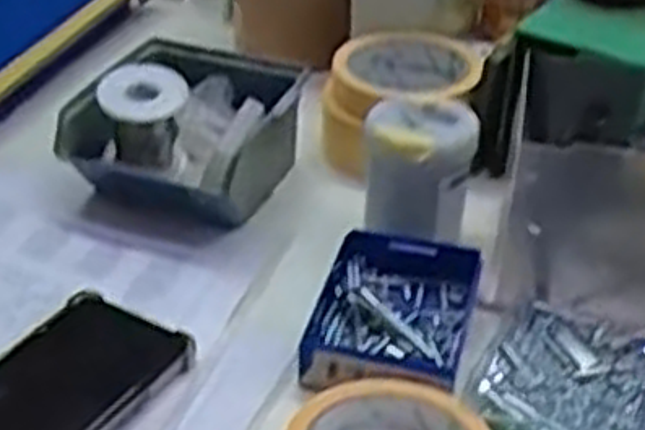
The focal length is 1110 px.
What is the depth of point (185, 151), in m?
0.669
